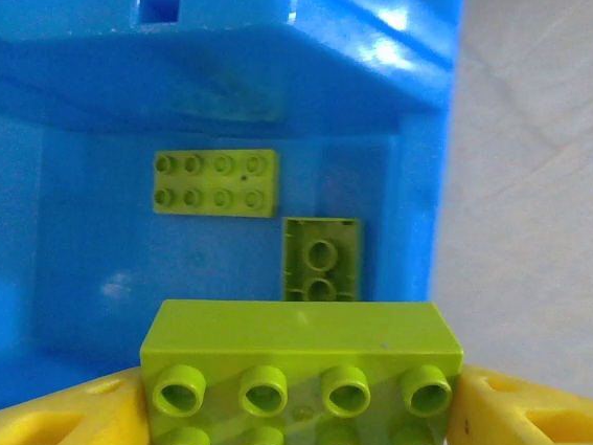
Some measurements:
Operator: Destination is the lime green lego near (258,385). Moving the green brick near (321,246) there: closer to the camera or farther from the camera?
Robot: closer
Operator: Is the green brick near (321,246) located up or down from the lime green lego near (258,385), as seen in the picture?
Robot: up
